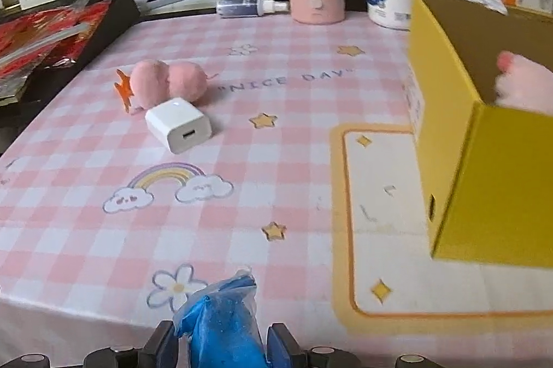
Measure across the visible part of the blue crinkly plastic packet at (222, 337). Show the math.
Physical size ≈ 2.4 cm
Opposite edges: (188, 344), (258, 331)
Size in the image = √((258 - 188)² + (344 - 331)²) = 71 px
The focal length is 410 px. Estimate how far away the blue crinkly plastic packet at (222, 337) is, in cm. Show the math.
Depth = focal length · physical size / size in the image = 410 · 2.4 / 71 = 13.9 cm
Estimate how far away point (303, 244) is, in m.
0.275
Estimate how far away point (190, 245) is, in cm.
29.1
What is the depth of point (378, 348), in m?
0.215
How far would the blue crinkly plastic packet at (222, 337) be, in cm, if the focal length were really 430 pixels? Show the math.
Depth = focal length · physical size / size in the image = 430 · 2.4 / 71 = 14.5 cm
